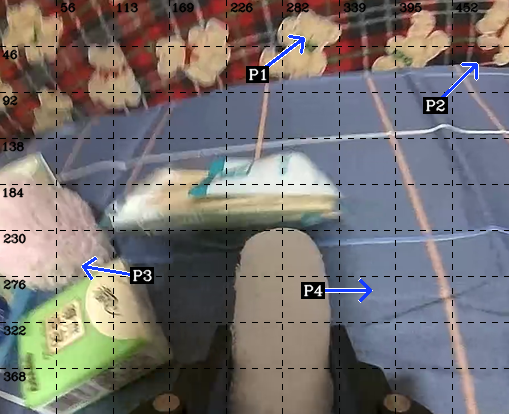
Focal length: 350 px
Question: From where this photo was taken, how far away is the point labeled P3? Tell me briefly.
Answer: Roughly 15.6 cm from the viewpoint.

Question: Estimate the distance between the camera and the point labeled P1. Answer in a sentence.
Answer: It's about 29.1 cm away.

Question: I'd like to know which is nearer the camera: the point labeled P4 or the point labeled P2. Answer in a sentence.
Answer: The point labeled P4 is closer.

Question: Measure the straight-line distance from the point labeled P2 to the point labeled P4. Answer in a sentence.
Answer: My estimate is 28.2 cm.

